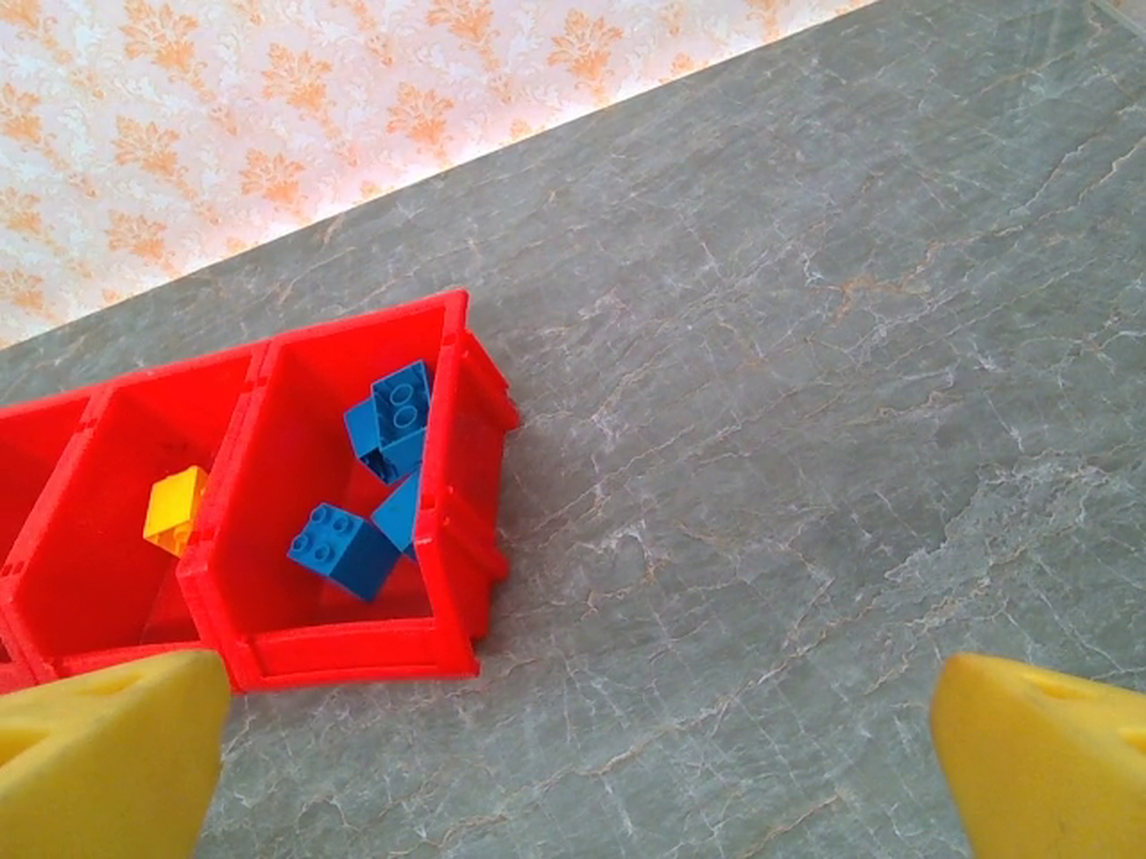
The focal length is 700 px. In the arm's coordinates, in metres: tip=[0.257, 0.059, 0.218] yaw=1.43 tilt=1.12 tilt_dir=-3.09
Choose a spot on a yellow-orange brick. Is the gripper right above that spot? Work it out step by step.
Yellow-orange brick: at (174, 507)
Spot straight below the gripper: (786, 837)
Error right in the picture: about -0.312 m
Error up in the picture: about 0.170 m
Picture right, in the arm's axes = (cos(yaw), sin(yaw)) = (cos(1.43), sin(1.43)) = (0.140, 0.990)
Picture up, in the arm's axes = (-sin(yaw), cos(yaw)) = (-0.990, 0.140)
Move = error right * picture right + error up * picture up = -0.312 * (0.140, 0.990) + 0.170 * (-0.990, 0.140) = (-0.212, -0.285) m
Goal = tip + move = (0.257, 0.059) + (-0.212, -0.285) = (0.045, -0.226) m
Length of the move = sqrt((-0.212)^2 + (-0.285)^2) = 0.355 m
Lined up (within 0.02 m)? 0.355 >= 0.02, so no
